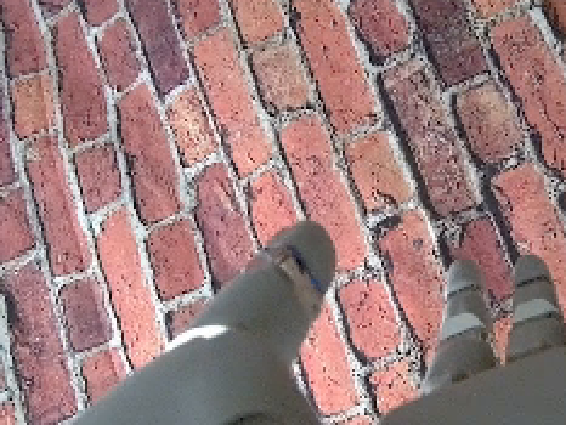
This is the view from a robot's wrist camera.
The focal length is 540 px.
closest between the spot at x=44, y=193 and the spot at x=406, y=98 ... spot at x=406, y=98
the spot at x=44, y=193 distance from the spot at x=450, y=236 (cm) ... 54.2
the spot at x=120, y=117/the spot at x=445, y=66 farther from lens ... spot at x=120, y=117
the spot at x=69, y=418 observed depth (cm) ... 75.4
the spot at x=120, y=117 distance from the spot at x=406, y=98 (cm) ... 39.2
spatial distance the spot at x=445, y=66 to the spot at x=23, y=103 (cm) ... 59.1
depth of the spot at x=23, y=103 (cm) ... 89.0
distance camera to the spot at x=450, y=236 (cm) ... 56.7
